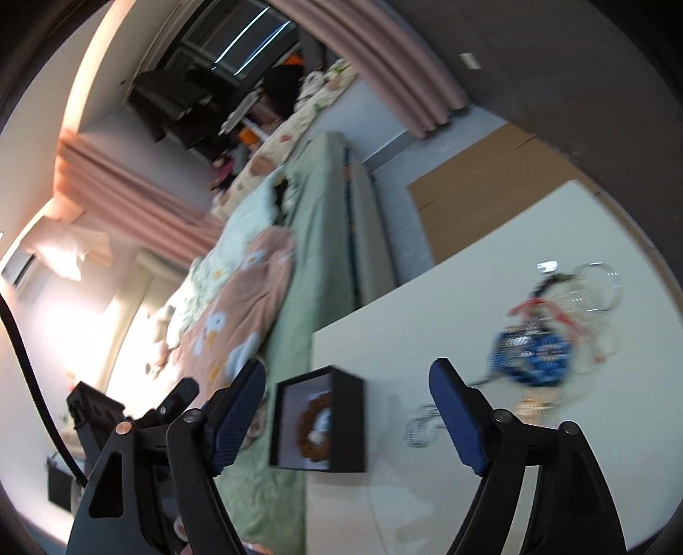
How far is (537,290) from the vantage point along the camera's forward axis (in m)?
0.197

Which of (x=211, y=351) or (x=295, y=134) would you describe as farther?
(x=295, y=134)

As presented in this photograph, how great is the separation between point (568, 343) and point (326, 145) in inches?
48.60

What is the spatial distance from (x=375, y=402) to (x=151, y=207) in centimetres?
211.8

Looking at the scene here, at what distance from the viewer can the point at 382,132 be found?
55.42 inches

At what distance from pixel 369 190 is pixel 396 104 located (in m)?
0.538

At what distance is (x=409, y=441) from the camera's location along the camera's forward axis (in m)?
0.224

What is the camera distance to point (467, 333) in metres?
0.240

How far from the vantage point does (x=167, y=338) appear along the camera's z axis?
121.9 cm

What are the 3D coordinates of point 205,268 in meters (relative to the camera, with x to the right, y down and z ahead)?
(-0.672, -0.121, 1.127)

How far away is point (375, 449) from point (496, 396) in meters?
0.137

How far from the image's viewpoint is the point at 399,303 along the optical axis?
325mm

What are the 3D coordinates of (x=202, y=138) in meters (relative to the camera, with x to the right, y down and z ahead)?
(-1.124, -1.220, 1.566)

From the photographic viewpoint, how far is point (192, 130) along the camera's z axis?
4.965 feet

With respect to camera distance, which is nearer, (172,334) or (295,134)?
(172,334)

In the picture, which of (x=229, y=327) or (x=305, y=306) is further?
(x=229, y=327)

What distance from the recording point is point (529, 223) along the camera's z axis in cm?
23.0
